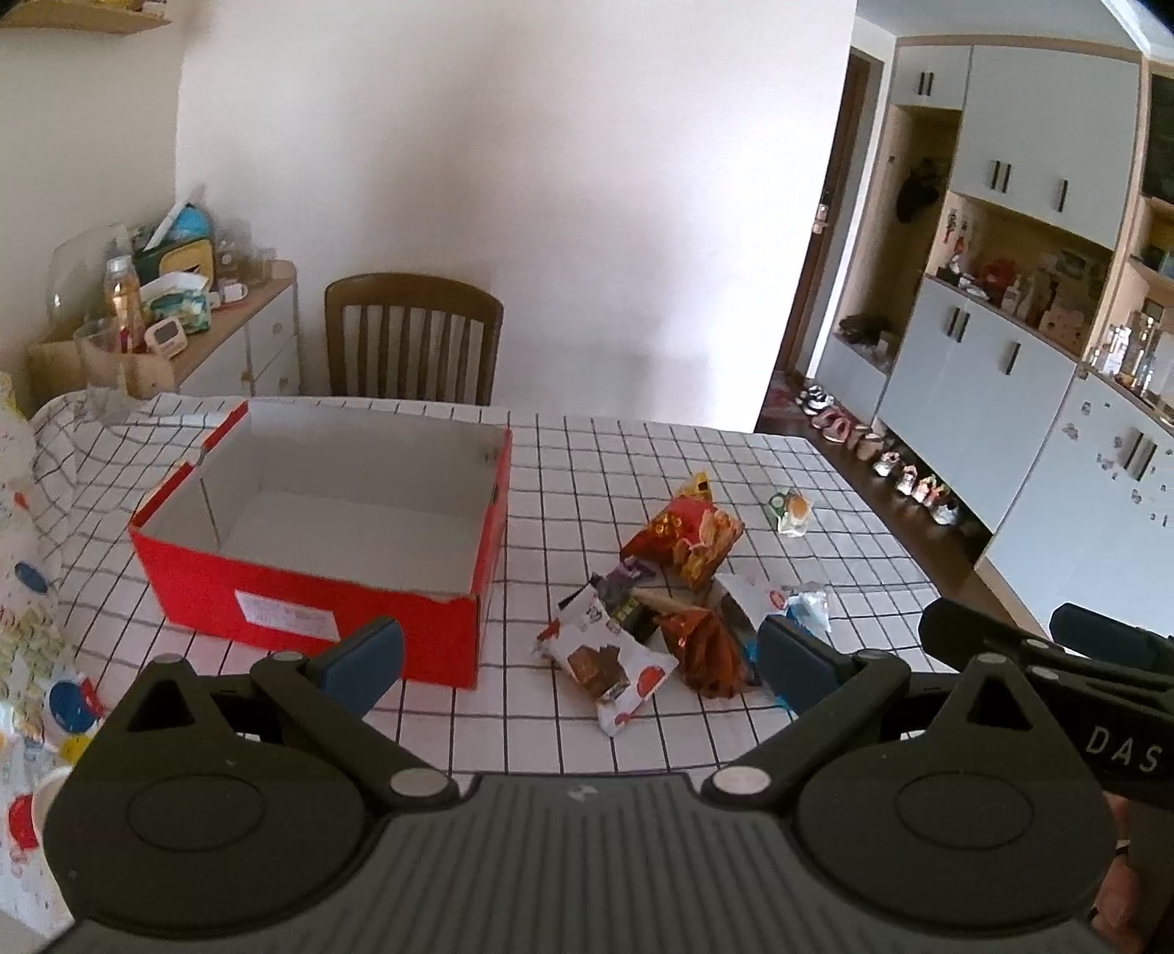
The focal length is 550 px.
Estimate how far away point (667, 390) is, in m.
1.434
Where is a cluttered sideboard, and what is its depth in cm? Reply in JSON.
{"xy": [1004, 332], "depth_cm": 165.0}
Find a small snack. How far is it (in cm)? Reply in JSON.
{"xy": [585, 641], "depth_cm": 38.9}
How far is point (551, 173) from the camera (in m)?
1.073
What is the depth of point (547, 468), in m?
0.627
